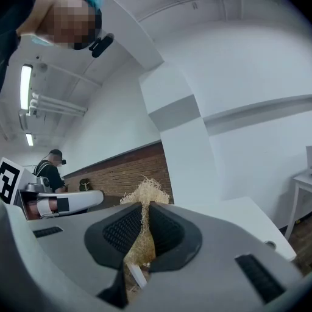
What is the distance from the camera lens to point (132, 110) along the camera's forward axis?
1.10m

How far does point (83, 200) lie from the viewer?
10.0 centimetres

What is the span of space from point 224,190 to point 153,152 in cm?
86.2

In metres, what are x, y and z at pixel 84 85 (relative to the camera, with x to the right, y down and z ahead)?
(-1.503, -1.546, 1.355)

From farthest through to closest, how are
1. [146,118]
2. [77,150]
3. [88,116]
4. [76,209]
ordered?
1. [77,150]
2. [88,116]
3. [146,118]
4. [76,209]

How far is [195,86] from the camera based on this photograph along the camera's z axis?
74.9 centimetres

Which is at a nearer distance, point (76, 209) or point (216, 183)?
point (76, 209)

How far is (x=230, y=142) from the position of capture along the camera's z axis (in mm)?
757

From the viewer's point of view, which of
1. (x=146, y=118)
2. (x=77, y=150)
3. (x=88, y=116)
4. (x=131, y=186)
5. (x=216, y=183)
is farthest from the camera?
(x=77, y=150)

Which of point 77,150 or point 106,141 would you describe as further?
point 77,150

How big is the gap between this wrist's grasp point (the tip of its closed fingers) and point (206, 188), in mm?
757

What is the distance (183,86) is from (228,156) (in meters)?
0.73

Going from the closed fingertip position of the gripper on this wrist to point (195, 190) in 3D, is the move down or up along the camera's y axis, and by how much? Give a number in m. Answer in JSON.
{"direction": "down", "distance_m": 0.227}

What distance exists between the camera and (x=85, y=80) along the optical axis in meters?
1.24

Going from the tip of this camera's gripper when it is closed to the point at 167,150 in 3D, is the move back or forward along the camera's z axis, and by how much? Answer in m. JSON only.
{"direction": "forward", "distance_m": 0.738}

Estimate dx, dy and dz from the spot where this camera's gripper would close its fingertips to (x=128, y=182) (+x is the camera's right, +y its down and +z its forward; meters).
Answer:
(-0.387, 0.331, 1.187)

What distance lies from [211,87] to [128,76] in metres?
1.23

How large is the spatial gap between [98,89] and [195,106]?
204.8 centimetres

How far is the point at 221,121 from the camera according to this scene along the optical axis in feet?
2.58

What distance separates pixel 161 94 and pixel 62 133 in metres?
4.05

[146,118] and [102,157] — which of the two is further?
[102,157]

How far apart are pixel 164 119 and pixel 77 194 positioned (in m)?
0.80

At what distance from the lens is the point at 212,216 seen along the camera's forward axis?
478mm

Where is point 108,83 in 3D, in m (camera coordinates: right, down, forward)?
(-0.885, -1.435, 1.383)

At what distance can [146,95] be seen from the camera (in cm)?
77.6

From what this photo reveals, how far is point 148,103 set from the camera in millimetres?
762

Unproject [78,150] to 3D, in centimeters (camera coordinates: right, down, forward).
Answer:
(-195.0, -15.1, 186.2)
